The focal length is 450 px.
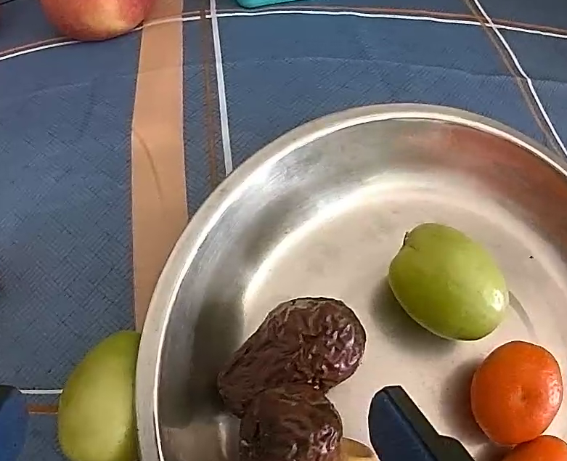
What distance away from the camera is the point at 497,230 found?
0.657 feet

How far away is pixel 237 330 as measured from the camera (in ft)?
0.56

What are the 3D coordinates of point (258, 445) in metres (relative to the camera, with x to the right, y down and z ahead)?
(-0.006, 0.064, 0.122)

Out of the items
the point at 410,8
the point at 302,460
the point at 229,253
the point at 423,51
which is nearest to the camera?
the point at 302,460

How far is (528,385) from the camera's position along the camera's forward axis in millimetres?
138

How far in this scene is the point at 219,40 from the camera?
9.65 inches

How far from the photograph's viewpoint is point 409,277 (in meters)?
0.16

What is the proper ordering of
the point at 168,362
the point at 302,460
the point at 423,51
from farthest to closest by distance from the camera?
the point at 423,51 > the point at 168,362 > the point at 302,460

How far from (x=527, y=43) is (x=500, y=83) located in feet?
0.22

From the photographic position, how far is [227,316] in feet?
0.55

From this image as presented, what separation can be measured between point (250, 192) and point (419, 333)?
0.299 ft

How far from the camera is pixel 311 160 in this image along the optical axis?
0.603 feet

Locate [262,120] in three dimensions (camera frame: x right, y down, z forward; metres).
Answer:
(-0.009, -0.054, 0.213)

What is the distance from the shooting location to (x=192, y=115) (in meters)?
0.21

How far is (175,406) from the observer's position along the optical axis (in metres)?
0.14

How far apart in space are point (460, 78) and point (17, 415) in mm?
272

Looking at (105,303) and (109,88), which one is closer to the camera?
(105,303)

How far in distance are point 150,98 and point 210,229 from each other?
0.10 m

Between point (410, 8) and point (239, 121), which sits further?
point (410, 8)

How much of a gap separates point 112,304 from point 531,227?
0.20 m

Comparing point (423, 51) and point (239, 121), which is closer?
point (239, 121)

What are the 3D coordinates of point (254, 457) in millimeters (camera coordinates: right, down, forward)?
(-7, 68, 121)

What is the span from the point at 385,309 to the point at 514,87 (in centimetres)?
17.6
